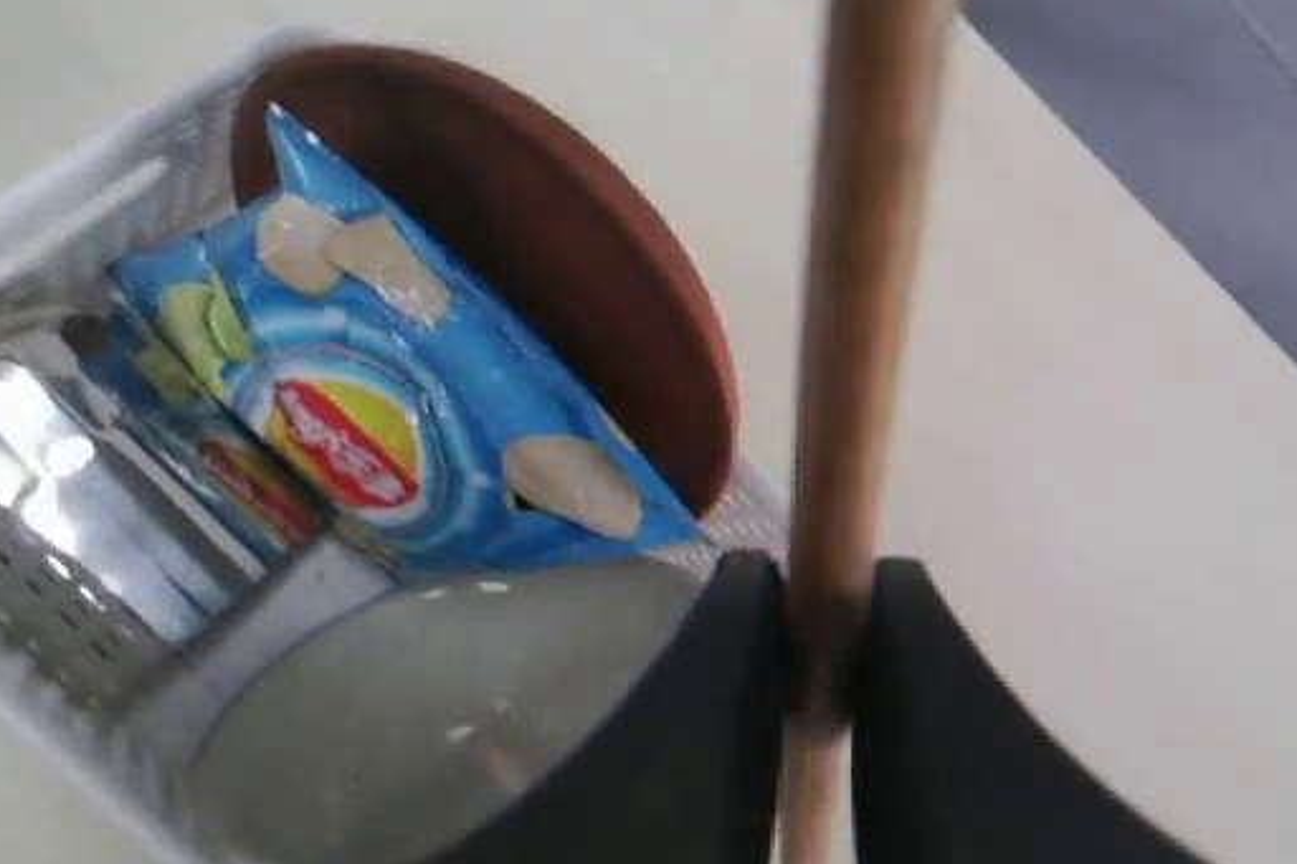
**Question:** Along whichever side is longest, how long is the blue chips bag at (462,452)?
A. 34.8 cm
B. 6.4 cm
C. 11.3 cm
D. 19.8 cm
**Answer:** C. 11.3 cm

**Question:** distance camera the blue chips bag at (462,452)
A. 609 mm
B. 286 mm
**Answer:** B. 286 mm

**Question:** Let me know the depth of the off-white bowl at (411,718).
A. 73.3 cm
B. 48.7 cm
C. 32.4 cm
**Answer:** C. 32.4 cm

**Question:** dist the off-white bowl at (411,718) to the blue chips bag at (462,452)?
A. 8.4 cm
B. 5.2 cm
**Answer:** A. 8.4 cm

